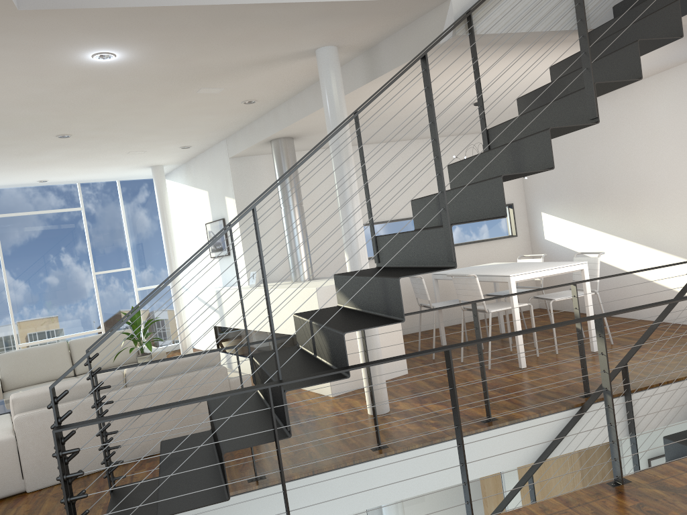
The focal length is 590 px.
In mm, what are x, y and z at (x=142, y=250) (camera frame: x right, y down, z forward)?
(-2756, -310, 8158)

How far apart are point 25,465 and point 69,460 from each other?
1.77m

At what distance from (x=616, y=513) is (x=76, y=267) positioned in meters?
7.14

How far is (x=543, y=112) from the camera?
9.24 ft

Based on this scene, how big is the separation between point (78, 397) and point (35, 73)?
6.40ft

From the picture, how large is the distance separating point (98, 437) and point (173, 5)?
8.13 feet

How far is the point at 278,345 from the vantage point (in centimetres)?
520

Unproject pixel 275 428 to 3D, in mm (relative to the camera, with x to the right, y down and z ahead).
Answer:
(-234, 536, 2047)

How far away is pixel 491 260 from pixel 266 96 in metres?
3.58

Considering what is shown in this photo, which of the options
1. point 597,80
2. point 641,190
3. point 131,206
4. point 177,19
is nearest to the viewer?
point 597,80

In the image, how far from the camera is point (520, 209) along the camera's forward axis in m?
7.24

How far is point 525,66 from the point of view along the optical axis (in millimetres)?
4196

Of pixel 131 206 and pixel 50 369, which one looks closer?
pixel 50 369

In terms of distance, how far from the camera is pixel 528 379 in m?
4.24

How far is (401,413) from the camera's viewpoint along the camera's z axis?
3.87 metres

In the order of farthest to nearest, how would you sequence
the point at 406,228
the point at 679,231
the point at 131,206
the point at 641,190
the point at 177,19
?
1. the point at 131,206
2. the point at 406,228
3. the point at 641,190
4. the point at 679,231
5. the point at 177,19

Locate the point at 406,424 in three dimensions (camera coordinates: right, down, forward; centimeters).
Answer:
(38, 93, 363)

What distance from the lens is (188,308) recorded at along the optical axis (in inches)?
321

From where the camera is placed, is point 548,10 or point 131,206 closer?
point 548,10

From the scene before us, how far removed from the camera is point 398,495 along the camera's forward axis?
10.6 feet

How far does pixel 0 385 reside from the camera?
522 centimetres

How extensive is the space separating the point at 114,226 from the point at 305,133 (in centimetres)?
375

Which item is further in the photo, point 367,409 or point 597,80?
point 367,409
